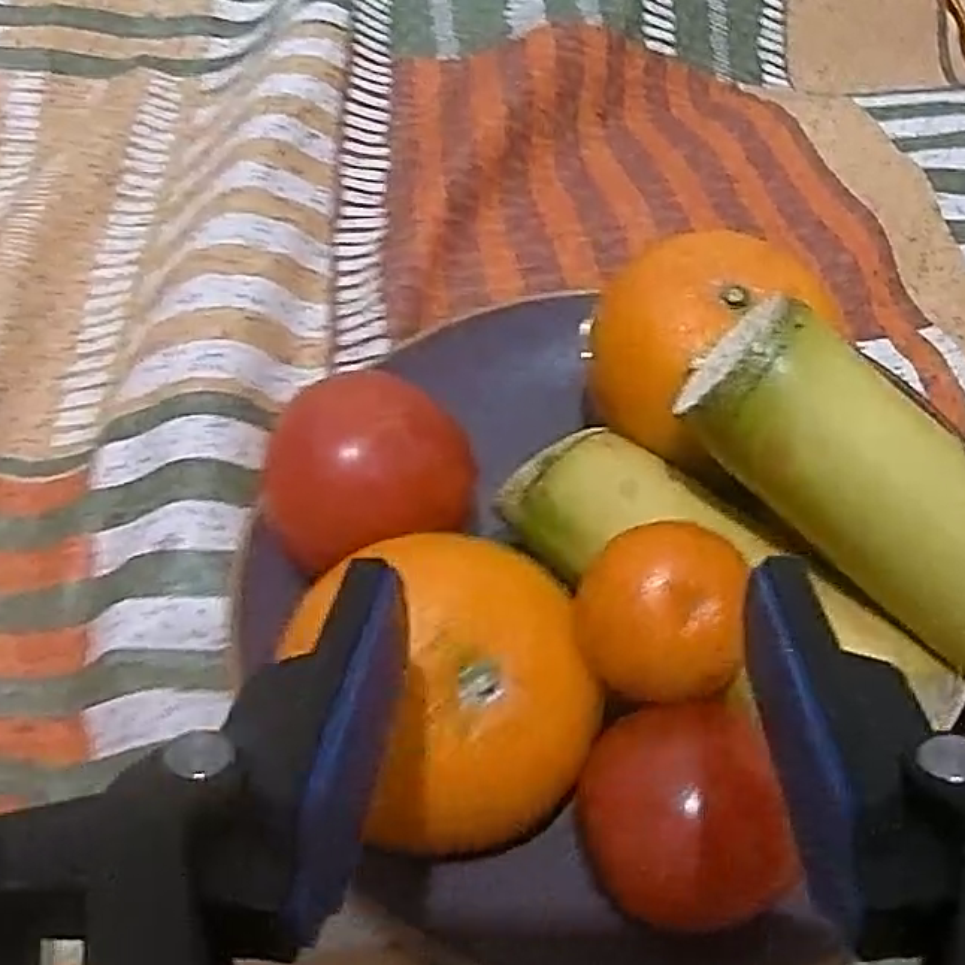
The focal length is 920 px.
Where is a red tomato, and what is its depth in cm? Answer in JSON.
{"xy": [366, 459], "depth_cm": 19.0}
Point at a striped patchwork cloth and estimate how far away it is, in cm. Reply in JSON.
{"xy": [200, 88], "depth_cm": 34.7}
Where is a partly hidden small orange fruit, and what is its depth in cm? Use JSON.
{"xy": [665, 587], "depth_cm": 16.0}
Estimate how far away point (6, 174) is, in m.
0.300
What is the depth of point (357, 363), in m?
0.258
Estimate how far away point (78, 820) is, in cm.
7.0
